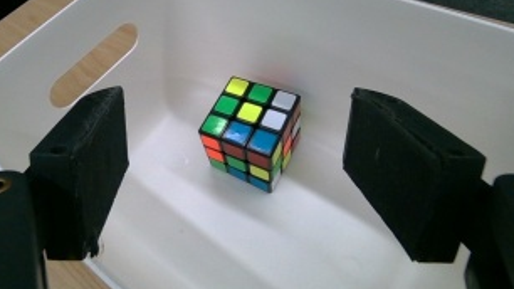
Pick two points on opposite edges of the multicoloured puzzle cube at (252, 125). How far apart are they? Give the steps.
Actual size ≈ 7.2 cm
Opposite edges: (231, 173), (270, 88)
Apparent size = sqrt((270 - 231)^2 + (173 - 88)^2) = 94 px
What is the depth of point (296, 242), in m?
0.258
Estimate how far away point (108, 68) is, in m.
0.405
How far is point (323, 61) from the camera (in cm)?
24.5
